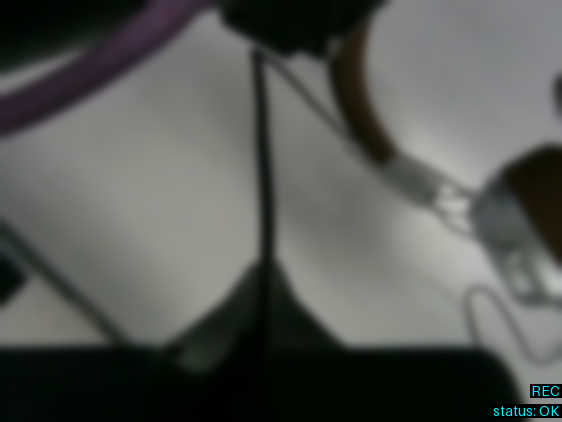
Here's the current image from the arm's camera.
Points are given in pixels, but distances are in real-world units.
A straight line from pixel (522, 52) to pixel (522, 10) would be 4 cm long.
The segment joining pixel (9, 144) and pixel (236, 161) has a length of 21 cm.
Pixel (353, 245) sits 38 cm from the camera.
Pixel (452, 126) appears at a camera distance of 38 cm.
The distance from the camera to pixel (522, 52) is 38 cm.
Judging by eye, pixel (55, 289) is 38 cm from the camera.
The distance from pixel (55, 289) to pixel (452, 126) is 39 cm.
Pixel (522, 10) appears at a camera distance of 38 cm.
